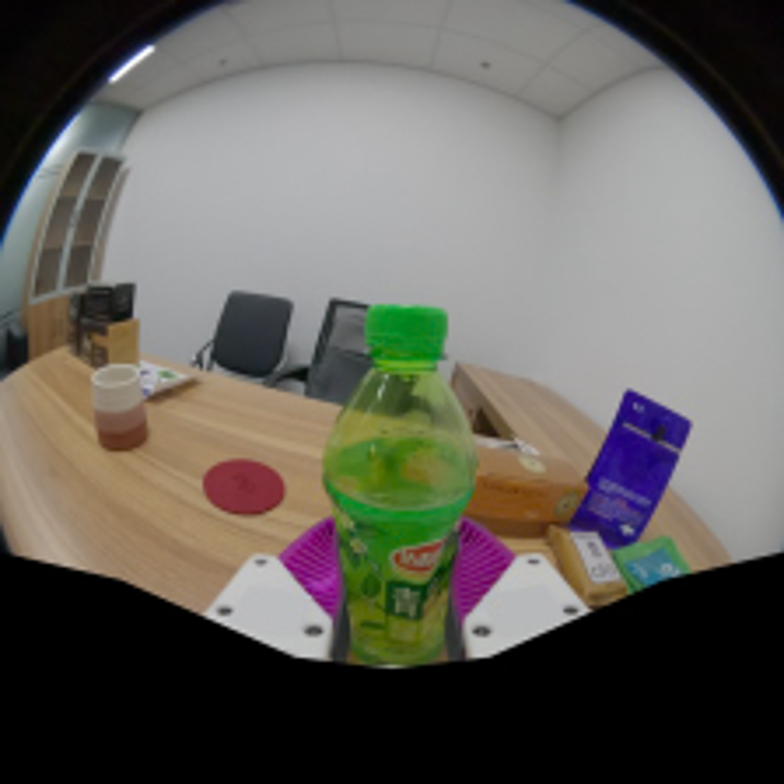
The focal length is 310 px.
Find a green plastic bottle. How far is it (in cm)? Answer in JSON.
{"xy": [400, 453], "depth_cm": 8.8}
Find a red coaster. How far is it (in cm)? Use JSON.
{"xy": [232, 484], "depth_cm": 27.0}
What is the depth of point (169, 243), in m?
1.334
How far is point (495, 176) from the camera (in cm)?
132.5
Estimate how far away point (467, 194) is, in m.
1.360
